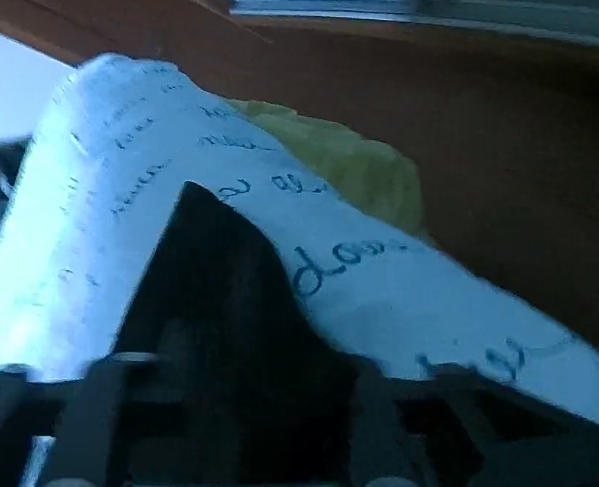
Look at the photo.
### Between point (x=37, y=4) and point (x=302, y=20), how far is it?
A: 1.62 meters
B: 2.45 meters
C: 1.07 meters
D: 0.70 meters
A

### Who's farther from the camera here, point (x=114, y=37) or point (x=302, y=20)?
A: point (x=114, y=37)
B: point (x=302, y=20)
A

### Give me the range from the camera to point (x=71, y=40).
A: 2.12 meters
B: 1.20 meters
A

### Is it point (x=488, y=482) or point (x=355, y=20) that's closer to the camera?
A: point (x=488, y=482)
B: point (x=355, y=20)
A

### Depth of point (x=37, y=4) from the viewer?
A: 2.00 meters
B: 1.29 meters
A

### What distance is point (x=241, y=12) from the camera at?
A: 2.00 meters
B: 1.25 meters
B

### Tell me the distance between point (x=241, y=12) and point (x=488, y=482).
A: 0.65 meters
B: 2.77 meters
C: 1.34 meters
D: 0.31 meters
C

